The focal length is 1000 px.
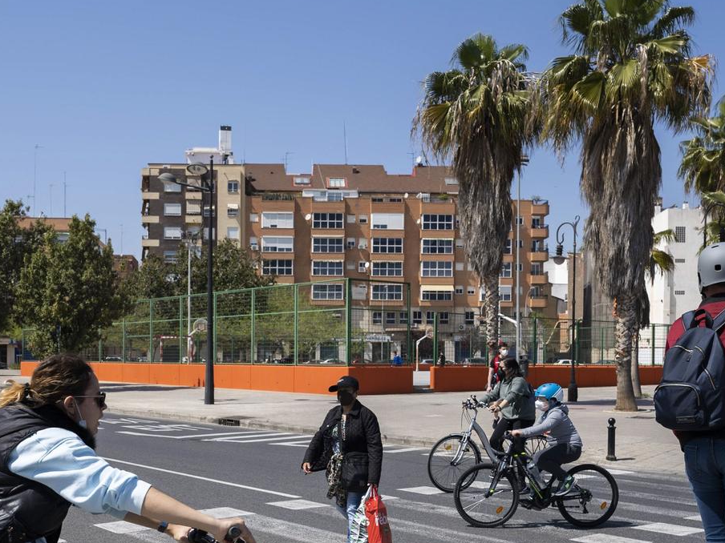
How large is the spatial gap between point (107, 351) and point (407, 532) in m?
42.2

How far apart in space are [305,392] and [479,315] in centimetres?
647

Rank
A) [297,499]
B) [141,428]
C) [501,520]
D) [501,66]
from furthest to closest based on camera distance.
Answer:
[501,66] → [141,428] → [297,499] → [501,520]

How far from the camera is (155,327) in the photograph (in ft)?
147

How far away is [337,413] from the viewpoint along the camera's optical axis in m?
8.22

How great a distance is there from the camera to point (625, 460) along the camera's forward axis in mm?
16810

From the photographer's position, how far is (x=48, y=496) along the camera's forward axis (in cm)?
287

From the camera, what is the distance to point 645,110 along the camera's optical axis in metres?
25.2

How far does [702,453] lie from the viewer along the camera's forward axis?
14.5 ft

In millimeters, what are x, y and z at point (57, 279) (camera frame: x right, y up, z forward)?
(-13360, -377, 43139)

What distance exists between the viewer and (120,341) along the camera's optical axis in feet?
158

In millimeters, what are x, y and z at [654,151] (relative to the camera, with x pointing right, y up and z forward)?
(7146, 2883, 25537)

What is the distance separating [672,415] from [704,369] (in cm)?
24

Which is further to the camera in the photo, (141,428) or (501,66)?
(501,66)

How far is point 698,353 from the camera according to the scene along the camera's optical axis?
4.40 m

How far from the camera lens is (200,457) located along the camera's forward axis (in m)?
16.3

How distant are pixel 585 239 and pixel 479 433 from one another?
59.2ft

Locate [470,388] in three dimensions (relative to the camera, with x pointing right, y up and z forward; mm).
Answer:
(3838, -4247, 35929)

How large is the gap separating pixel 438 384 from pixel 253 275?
133ft

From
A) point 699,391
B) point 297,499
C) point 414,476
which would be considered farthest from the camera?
point 414,476

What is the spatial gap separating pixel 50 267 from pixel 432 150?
20629 mm

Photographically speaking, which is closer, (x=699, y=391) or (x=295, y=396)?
(x=699, y=391)
